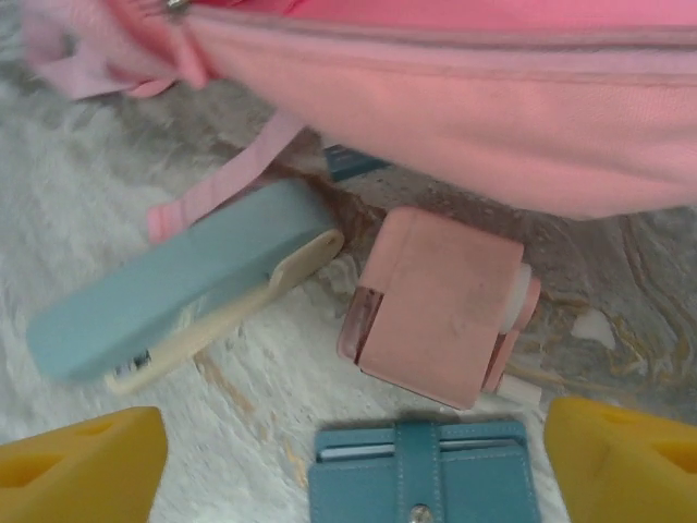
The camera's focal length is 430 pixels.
the teal wallet left/right of gripper:
Right
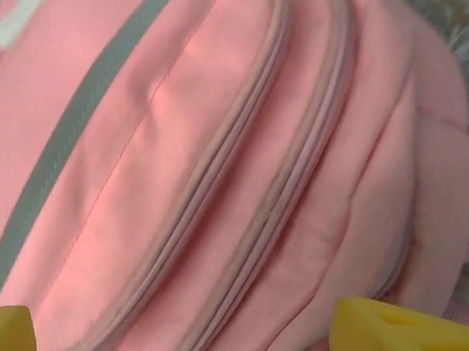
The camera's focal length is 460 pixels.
the bag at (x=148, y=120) left/right of gripper:
Left
